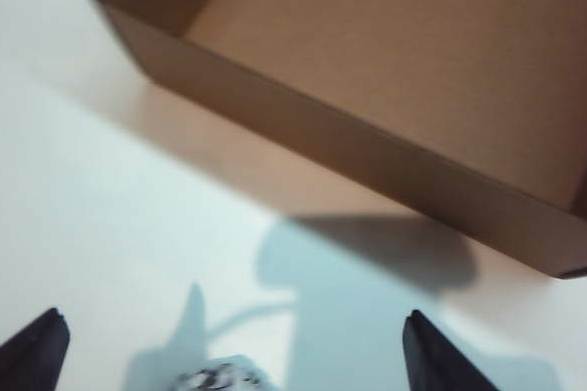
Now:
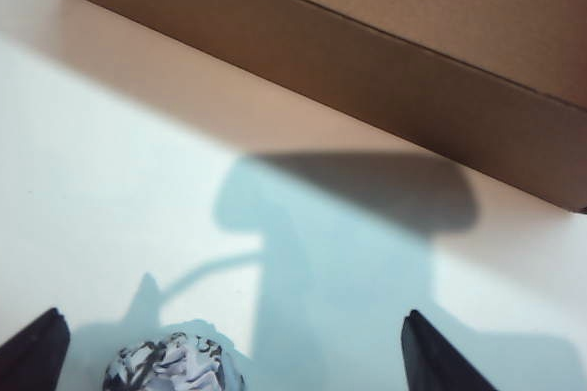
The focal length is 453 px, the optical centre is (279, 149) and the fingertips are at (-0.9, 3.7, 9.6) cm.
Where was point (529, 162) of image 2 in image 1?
[513, 235]
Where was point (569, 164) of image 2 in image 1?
[540, 238]
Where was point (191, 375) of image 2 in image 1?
out of view
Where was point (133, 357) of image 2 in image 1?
[191, 381]
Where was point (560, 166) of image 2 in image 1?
[534, 239]
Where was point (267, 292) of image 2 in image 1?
[300, 336]
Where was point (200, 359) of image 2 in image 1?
[244, 386]
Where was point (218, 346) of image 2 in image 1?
[258, 376]
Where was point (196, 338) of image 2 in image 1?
[240, 369]
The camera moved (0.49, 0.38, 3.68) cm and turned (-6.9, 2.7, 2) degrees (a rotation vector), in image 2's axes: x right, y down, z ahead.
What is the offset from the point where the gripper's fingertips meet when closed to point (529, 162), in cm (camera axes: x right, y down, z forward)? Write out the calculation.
In image 1: (513, 235)
Lens distortion: small
With the camera's turn undone = (513, 235) rotated by (6.9, -2.7, -2) degrees = (485, 171)
Parallax in x = 485 - 529 = -44 px
Pixels from centre = 485 - 279 = 206 px
Depth = (focal length × move right - pixels from centre × move ahead) / parallax = (453 × 0.49 - 206 × 3.68) / (-44) = (221.97 - 758.08) / (-44) = -536.11 / (-44) = 12.2 cm
Right of the camera = (x - centre x) × depth / focal length = (529 - 279) × 12.2 / 453 = 6.7 cm
Down from the camera = (y - centre y) × depth / focal length = (162 - 149) × 12.2 / 453 = 0.4 cm
Offset = (right, down, depth) - fingertips = (6.7, 0.4, 12.2) - (-0.9, 3.7, 9.6) = (7.6, -3.3, 2.6) cm
Would closing now pinch that exact spot? no
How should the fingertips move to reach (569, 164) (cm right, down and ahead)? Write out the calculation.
In image 1: (540, 238)
Lens distortion: small
With the camera's turn undone = (540, 238) rotated by (6.9, -2.7, -2) degrees = (511, 172)
Parallax in x = 511 - 569 = -58 px
Pixels from centre = 511 - 279 = 232 px
Depth = (focal length × move right - pixels from centre × move ahead) / parallax = (453 × 0.49 - 232 × 3.68) / (-58) = (221.97 - 853.76) / (-58) = -631.79 / (-58) = 10.9 cm
Right of the camera = (x - centre x) × depth / focal length = (569 - 279) × 10.9 / 453 = 7.0 cm
Down from the camera = (y - centre y) × depth / focal length = (164 - 149) × 10.9 / 453 = 0.4 cm
Offset = (right, down, depth) - fingertips = (7.0, 0.4, 10.9) - (-0.9, 3.7, 9.6) = (7.9, -3.3, 1.3) cm
Would closing now pinch that exact spot? no
